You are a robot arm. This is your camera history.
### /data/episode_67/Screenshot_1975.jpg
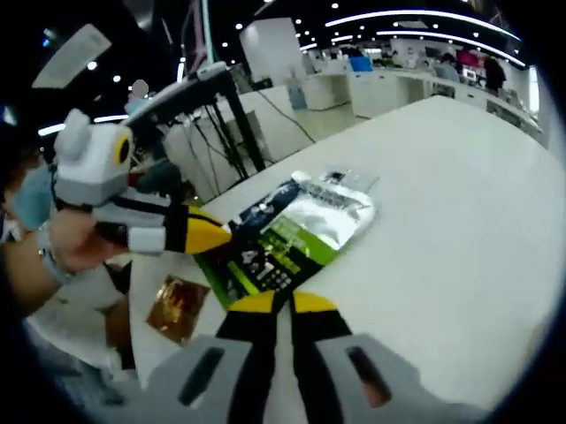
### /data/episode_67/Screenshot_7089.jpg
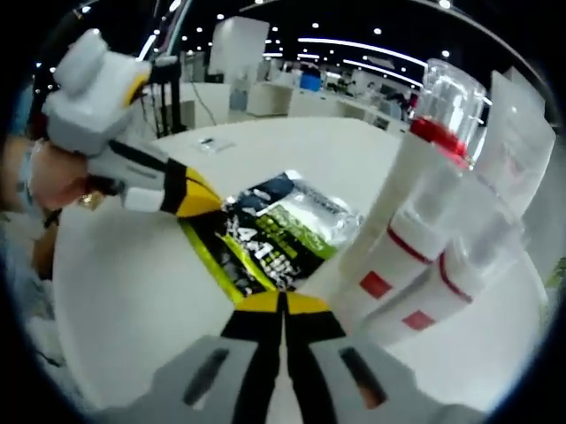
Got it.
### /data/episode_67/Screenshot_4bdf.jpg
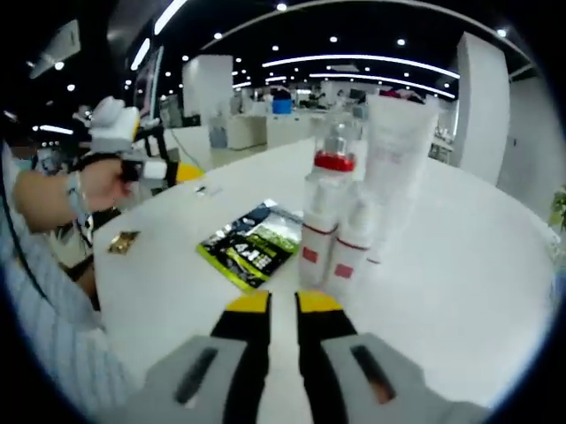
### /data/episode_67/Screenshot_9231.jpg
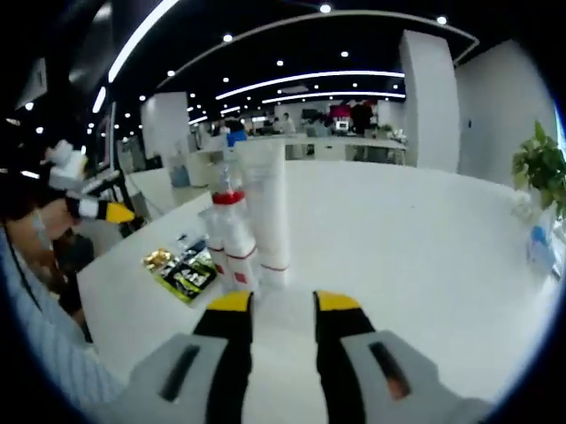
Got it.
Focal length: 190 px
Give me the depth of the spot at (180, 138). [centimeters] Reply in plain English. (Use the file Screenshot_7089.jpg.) About 32.3cm from the camera.
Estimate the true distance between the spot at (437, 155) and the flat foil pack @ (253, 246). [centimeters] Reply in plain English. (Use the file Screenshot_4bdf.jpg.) It's about 308.2cm.
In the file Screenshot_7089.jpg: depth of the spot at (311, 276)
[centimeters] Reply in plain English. That's 14.2cm.
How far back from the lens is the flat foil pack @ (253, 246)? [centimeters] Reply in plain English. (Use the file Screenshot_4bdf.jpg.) I'd say 24.9cm.
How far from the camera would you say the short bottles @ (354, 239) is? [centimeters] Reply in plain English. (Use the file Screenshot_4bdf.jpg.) 12.7cm from the camera.
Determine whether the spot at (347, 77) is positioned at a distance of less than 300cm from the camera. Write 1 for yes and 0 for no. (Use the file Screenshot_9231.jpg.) 0
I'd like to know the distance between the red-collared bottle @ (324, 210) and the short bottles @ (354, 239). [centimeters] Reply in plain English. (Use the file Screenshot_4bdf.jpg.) I'd say 3.2cm.
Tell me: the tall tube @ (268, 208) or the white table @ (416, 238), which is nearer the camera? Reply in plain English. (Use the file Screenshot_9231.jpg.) That's the tall tube.
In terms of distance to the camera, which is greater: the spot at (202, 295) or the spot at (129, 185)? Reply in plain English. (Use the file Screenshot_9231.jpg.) The spot at (129, 185).
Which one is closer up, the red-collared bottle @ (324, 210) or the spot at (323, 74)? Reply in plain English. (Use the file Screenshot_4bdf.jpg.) The closer one is the red-collared bottle @ (324, 210).
